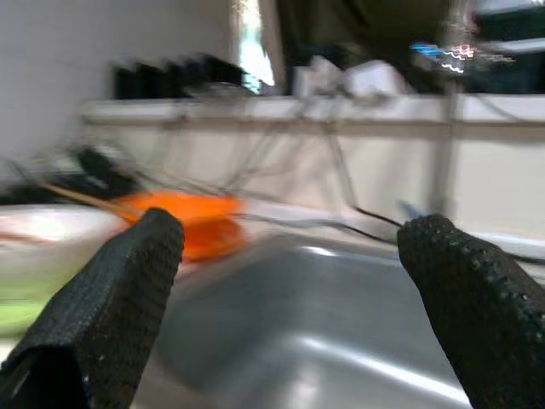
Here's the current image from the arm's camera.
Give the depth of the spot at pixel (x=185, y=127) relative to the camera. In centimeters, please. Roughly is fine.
80 cm
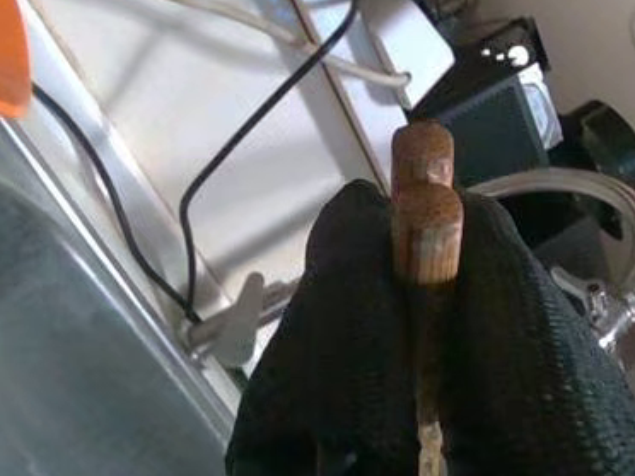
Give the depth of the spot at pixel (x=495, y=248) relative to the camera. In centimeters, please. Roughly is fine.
8 cm
